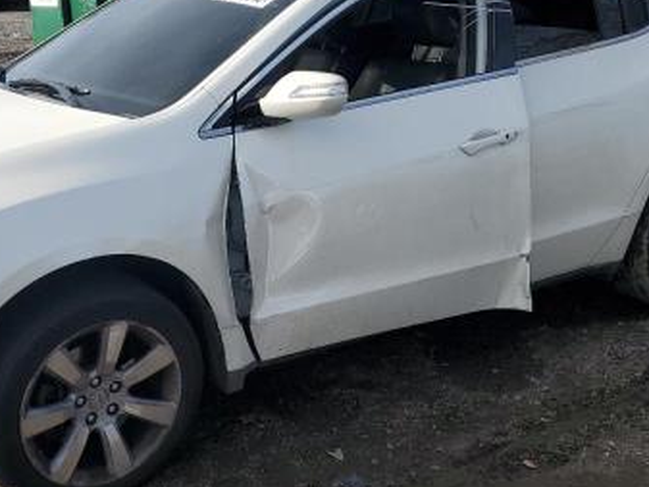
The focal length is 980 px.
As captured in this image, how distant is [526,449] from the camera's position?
360 centimetres

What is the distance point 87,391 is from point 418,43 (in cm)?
189

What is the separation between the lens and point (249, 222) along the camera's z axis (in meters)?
3.17

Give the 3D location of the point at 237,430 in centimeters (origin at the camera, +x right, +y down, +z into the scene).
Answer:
(-33, 70, 368)

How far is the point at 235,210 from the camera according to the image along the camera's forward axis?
10.4 ft

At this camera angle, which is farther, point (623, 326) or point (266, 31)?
point (623, 326)

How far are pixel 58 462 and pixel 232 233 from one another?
901 millimetres

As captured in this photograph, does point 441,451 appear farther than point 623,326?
No

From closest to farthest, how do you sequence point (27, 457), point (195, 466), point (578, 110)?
point (27, 457) → point (195, 466) → point (578, 110)

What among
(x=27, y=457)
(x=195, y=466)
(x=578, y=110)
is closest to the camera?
(x=27, y=457)

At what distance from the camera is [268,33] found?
11.1 ft

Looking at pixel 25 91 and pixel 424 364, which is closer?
pixel 25 91

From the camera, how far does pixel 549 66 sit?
404 centimetres

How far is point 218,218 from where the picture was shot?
10.3 ft

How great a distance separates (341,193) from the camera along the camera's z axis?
10.9ft

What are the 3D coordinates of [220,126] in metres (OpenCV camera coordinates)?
(-0.34, -0.38, 3.17)

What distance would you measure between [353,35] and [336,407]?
1.43m

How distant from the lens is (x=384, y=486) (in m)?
3.35

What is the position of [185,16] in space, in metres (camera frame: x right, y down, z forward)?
(-0.53, -0.87, 3.72)

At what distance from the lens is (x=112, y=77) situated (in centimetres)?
352

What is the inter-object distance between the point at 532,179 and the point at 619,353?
3.20 ft

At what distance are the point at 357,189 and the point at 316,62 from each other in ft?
1.82

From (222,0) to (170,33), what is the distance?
0.81 ft
